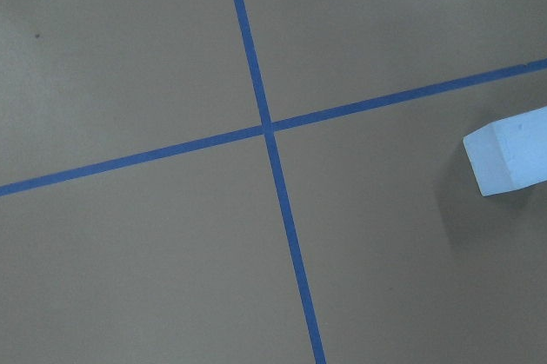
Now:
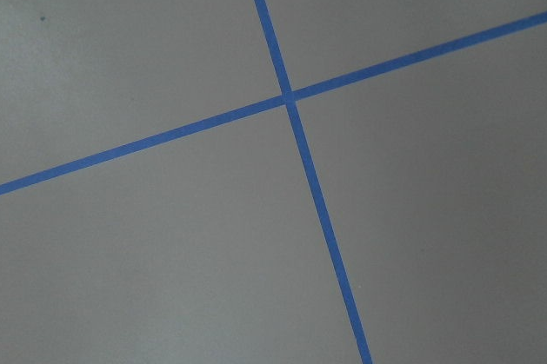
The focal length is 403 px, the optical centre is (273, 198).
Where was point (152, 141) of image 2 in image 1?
[130, 160]
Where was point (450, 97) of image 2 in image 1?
[421, 139]
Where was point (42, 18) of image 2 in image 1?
[36, 36]
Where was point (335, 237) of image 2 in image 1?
[305, 268]
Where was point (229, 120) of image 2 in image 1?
[208, 145]
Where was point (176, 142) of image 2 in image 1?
[153, 163]
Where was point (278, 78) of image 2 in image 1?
[259, 109]
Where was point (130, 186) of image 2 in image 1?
[102, 203]
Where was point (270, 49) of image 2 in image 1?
[254, 81]
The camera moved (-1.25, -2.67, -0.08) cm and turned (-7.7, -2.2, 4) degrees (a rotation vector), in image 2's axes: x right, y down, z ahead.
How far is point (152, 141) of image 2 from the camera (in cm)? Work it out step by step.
In image 1: (130, 160)
Lens distortion: small
With the camera's turn undone = (130, 160) rotated by (7.7, 2.2, -4) degrees = (140, 115)
Parallax in y = 115 - 141 = -26 px
Pixels from centre = 115 - 198 = -83 px
Depth = (focal length × move down - pixels from centre × move ahead) / parallax = (403 × (-2.67) - (-83) × (-0.08)) / (-26) = (-1076.01 - 6.64) / (-26) = -1082.65 / (-26) = 41.6 cm
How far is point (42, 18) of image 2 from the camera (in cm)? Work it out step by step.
In image 1: (36, 36)
Lens distortion: small
With the camera's turn undone = (36, 36) rotated by (7.7, 2.2, -4) degrees = (29, -9)
Parallax in y = -9 - 18 = -27 px
Pixels from centre = -9 - 198 = -207 px
Depth = (focal length × move down - pixels from centre × move ahead) / parallax = (403 × (-2.67) - (-207) × (-0.08)) / (-27) = (-1076.01 - 16.56) / (-27) = -1092.57 / (-27) = 40.5 cm
